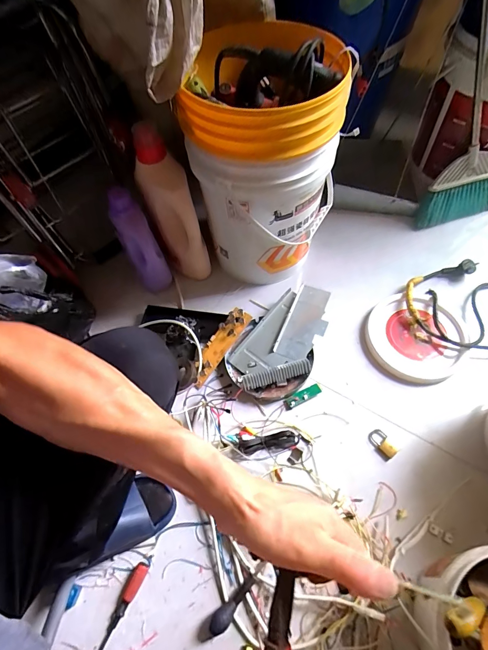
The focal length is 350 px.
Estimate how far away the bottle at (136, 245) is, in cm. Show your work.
Edges: (113, 187), (161, 290)
Real size ≈ 27.2 cm
Size in pixels = √((161 − 113)² + (290 − 187)²) = 114 px
Distance from the camera = focal length × real size ÷ size in pixels = 350 × 27.2 ÷ 114 = 83.5 cm
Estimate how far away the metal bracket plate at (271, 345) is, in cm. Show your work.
Edges: (330, 293), (240, 387)
Real size ≈ 31.0 cm
Size in pixels = √((330 − 240)² + (387 − 293)²) = 130 px
Distance from the camera = focal length × real size ÷ size in pixels = 350 × 31.0 ÷ 130 = 83.5 cm
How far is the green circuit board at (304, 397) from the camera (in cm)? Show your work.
Edges: (284, 405), (320, 387)
Real size ≈ 9.0 cm
Size in pixels = √((320 − 284)² + (405 − 387)²) = 40 px
Distance from the camera = focal length × real size ÷ size in pixels = 350 × 9.0 ÷ 40 = 78.8 cm
